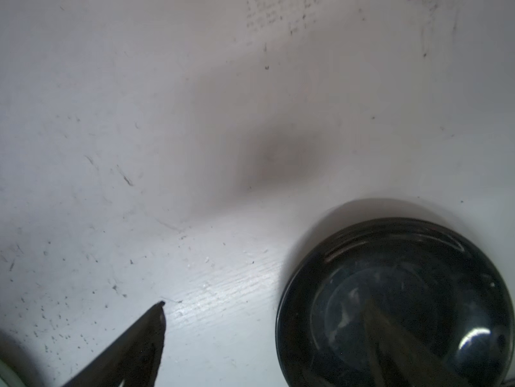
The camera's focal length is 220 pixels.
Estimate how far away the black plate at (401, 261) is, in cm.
13.7
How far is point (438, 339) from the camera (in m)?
0.154
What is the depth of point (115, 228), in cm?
16.3
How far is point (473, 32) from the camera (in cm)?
13.2
